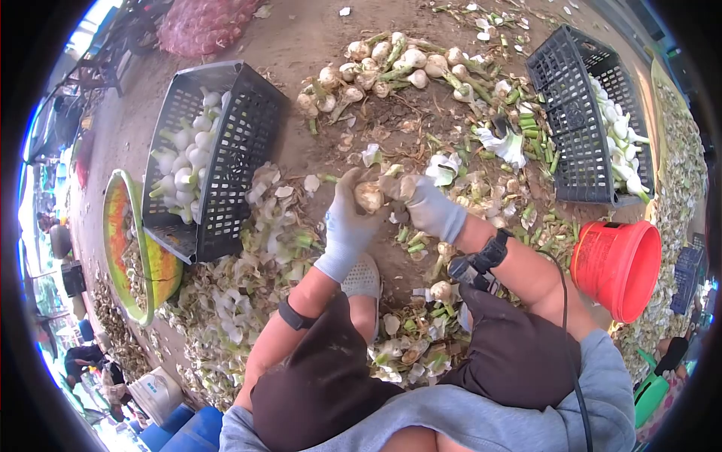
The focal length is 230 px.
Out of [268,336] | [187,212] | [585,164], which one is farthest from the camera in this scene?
[187,212]

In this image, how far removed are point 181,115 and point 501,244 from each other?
0.810m

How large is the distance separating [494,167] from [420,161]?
0.631ft

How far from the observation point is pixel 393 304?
22.46 inches

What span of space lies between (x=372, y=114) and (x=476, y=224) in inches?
14.76

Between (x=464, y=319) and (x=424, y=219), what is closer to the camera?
(x=424, y=219)

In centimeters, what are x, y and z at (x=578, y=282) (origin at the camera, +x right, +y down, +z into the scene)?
(62.2, 17.9, 47.1)

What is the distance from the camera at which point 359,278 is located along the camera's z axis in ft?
1.725

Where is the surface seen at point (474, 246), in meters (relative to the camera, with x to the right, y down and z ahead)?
(0.149, 0.035, 0.314)

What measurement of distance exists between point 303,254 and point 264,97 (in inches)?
15.88

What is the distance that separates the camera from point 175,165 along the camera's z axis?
1.396 feet

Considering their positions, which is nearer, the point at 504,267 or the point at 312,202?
the point at 504,267

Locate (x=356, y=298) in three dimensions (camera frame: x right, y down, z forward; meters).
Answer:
(-0.037, 0.177, 0.527)

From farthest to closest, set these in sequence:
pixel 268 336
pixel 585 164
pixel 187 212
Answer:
pixel 187 212 → pixel 585 164 → pixel 268 336

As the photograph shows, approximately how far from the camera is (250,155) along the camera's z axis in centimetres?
53.4

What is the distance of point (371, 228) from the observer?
1.097 ft

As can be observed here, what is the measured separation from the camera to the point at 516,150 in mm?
474

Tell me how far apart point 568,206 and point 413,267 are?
1.693 feet

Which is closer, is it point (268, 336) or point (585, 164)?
point (268, 336)

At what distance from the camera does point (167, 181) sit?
0.417m

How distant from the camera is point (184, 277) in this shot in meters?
0.632

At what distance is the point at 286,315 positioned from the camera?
30.8 cm

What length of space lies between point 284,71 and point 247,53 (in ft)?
0.701
